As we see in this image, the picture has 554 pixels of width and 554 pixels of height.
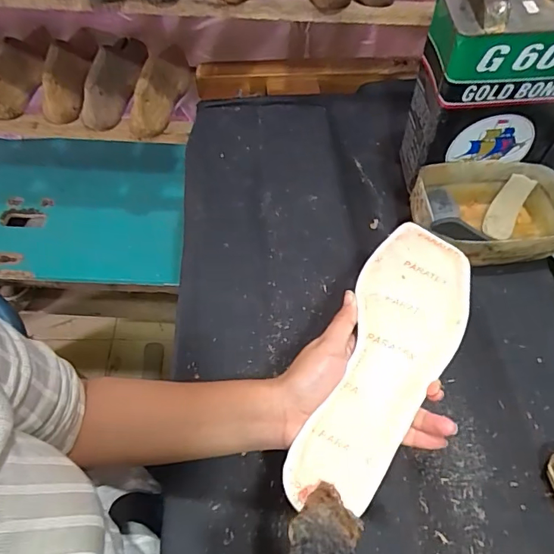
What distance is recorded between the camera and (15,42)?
76.3 cm

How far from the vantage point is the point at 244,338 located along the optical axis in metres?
0.524

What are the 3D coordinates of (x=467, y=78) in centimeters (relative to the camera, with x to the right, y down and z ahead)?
(20.1, -21.0, 48.9)

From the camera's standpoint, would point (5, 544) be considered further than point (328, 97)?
No

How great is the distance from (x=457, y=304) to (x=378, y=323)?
0.068 metres

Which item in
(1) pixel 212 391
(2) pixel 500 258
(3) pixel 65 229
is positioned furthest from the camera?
(3) pixel 65 229

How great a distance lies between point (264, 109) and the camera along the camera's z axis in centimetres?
73.3

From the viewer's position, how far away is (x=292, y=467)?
317 mm

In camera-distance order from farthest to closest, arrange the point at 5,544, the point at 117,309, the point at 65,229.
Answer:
the point at 117,309, the point at 65,229, the point at 5,544

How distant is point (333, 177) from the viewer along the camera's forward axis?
67.7cm

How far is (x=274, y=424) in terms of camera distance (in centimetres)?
33.4

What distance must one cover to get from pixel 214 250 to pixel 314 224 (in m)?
0.138

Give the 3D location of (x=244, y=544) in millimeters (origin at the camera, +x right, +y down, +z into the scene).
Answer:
(-29, 237, 410)

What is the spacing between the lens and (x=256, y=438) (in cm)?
34.3

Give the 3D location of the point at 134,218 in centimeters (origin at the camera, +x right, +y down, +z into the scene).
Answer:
(-29.2, -11.9, 94.9)

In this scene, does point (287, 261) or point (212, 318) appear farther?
point (287, 261)

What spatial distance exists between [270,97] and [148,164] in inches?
16.06

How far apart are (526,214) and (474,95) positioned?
0.195 m

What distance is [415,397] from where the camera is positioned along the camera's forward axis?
1.099 ft

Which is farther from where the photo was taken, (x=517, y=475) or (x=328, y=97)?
(x=328, y=97)

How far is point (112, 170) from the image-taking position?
3.346 ft

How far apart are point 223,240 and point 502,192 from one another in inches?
14.67

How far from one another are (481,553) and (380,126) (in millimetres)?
584
